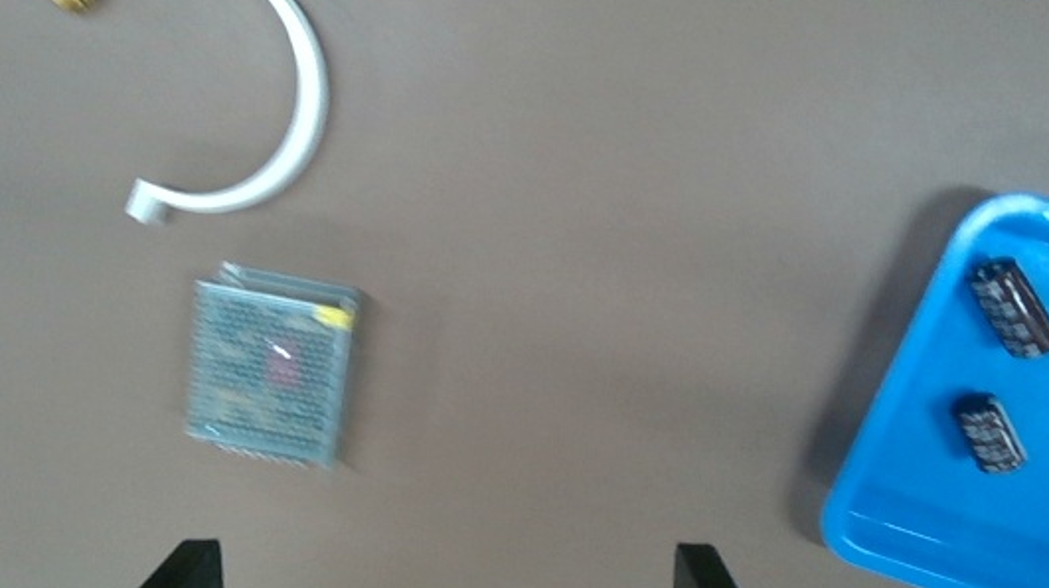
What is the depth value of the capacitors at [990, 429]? 19.3 inches
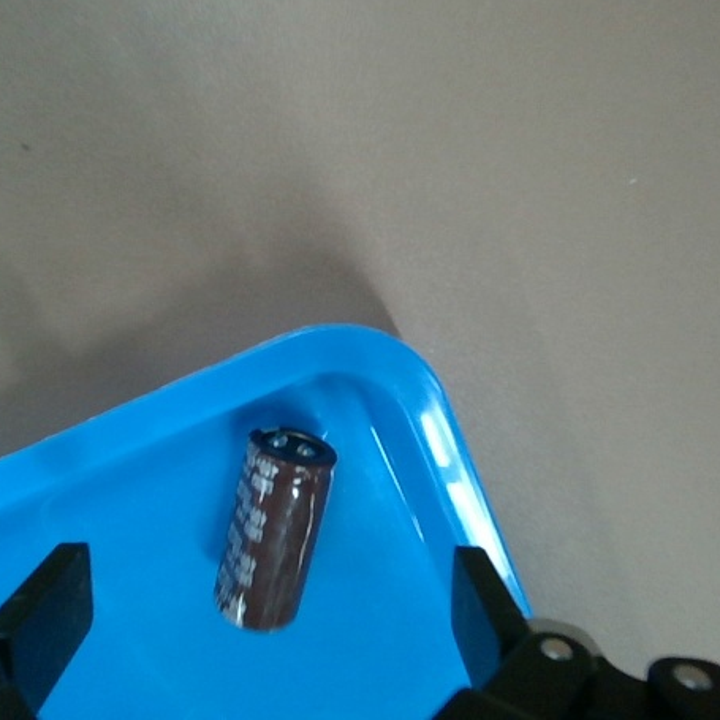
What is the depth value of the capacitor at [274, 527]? 7.5 inches
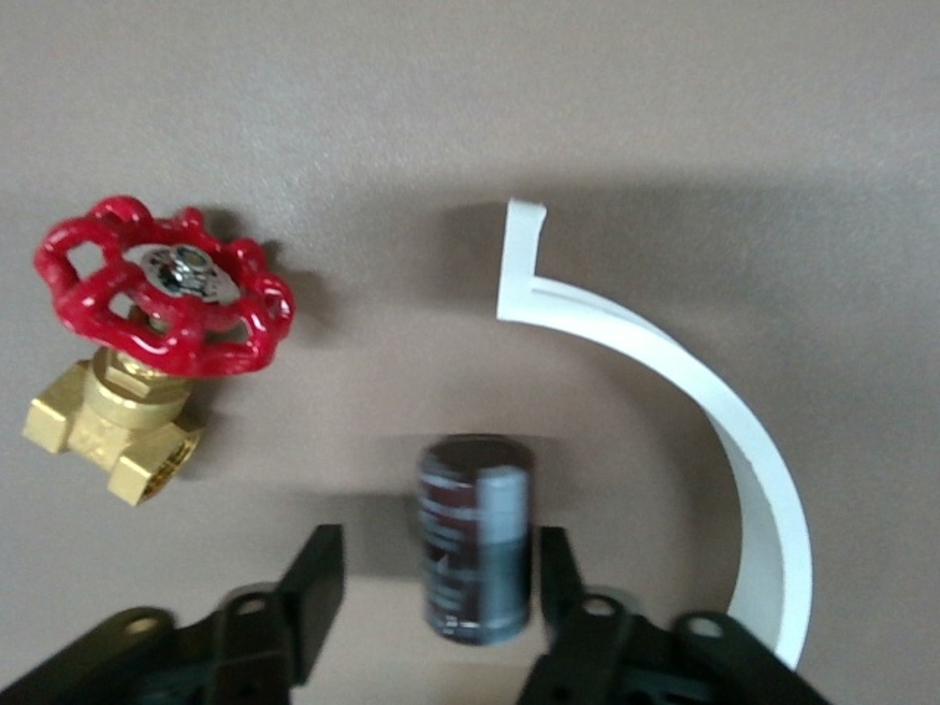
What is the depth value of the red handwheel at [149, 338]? 4.3 inches
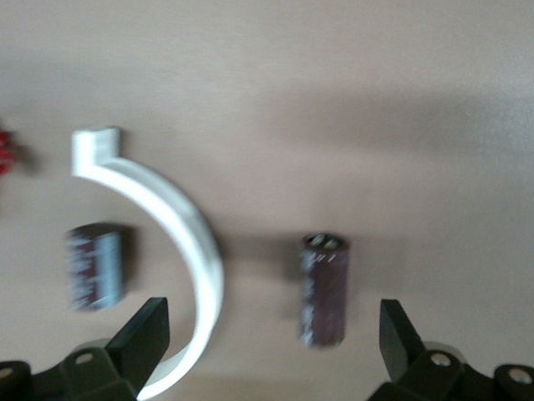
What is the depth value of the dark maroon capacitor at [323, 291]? 8.1 inches
